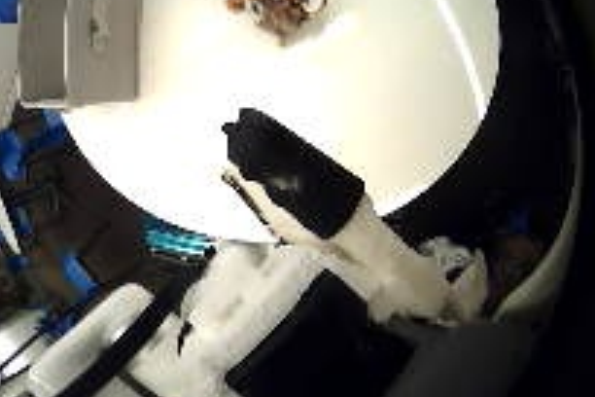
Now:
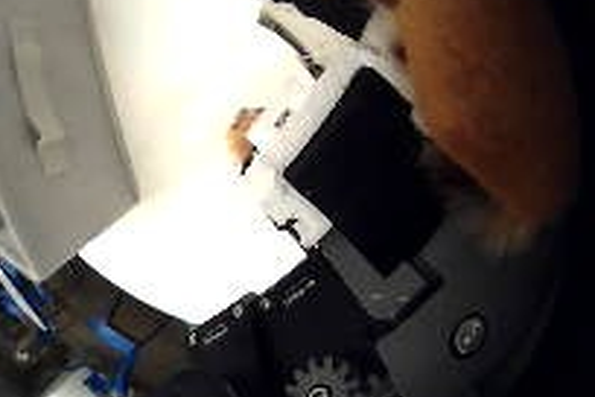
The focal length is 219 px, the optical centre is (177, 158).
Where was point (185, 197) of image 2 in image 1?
[166, 94]
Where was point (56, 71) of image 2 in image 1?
[115, 1]
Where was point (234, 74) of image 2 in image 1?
[209, 23]
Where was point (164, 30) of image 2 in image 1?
out of view
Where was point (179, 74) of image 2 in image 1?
[181, 19]
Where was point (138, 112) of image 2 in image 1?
[153, 38]
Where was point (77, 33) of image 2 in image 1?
out of view
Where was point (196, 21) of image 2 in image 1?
out of view
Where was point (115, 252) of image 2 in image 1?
[109, 140]
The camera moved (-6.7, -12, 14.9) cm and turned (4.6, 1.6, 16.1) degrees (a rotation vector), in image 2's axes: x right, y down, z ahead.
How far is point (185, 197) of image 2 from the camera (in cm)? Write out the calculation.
Match in image 1: (166, 94)
Lens distortion: small
Corrected for the turn = (166, 94) rotated by (-4.6, -1.6, -16.1) degrees = (146, 119)
Parallax in y = 119 - 197 = -78 px
Pixels from centre = 119 - 158 = -39 px
Depth = (focal length * move down - pixels from centre * move ahead) / parallax = (219 * (-12) - (-39) * 14.9) / (-78) = (-2628 - (-581.1)) / (-78) = -2046.9 / (-78) = 26.2 cm
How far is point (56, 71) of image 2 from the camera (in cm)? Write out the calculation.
Match in image 1: (115, 1)
Lens distortion: too large to triangulate
Depth: about 19.2 cm
